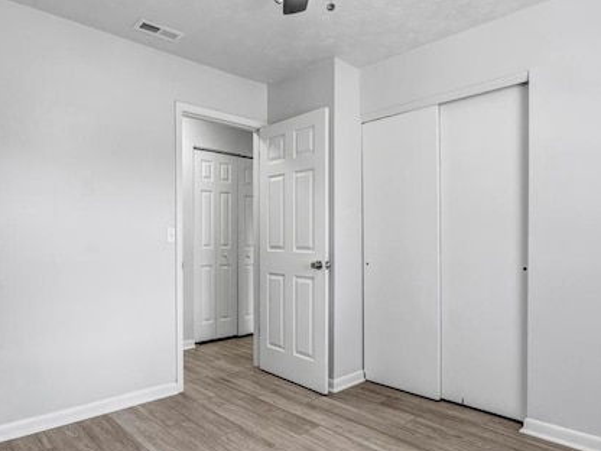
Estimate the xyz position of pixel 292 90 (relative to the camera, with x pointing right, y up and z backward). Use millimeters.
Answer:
(-79, 1131, -3589)

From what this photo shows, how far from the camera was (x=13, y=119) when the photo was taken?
2381mm

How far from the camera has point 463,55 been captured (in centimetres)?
292

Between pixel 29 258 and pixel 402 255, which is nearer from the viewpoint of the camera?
pixel 29 258

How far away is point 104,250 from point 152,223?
15.6 inches

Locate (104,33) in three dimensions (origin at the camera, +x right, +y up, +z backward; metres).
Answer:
(-1.32, 1.28, -2.79)

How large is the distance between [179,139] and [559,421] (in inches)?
121

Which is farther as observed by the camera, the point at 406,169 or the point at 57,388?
the point at 406,169

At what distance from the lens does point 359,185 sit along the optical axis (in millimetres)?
3477

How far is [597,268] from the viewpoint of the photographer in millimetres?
2351

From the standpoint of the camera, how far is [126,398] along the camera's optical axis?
8.99 ft

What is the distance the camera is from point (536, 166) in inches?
102

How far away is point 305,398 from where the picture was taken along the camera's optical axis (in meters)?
3.01

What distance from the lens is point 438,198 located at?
3.07 meters

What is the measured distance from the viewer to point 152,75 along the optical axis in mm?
3027

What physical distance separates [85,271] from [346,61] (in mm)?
2462

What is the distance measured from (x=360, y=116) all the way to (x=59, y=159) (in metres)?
2.26

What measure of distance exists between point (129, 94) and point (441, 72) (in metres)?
2.18

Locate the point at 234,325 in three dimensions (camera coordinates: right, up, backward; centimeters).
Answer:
(-79, -120, -482)

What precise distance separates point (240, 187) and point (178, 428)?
3.00 m

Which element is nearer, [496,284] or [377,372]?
[496,284]
